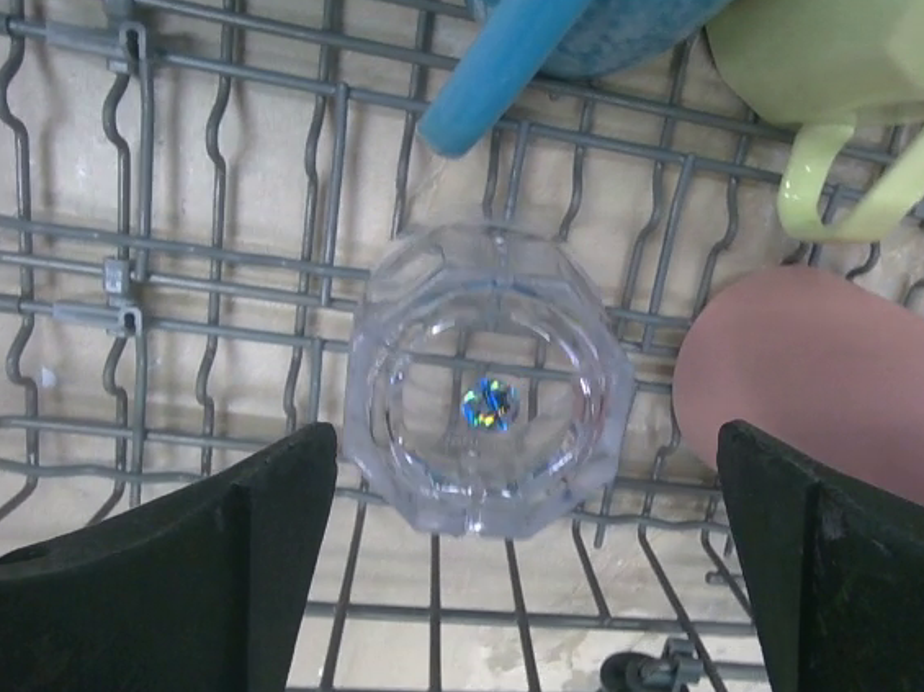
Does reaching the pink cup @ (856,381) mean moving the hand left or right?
Right
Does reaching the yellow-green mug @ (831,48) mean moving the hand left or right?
Right
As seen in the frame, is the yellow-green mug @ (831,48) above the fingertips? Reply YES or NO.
YES
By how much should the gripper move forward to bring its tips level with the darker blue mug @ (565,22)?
0.057 m
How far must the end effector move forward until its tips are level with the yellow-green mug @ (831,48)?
0.081 m
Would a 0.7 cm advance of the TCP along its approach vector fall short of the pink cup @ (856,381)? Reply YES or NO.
YES
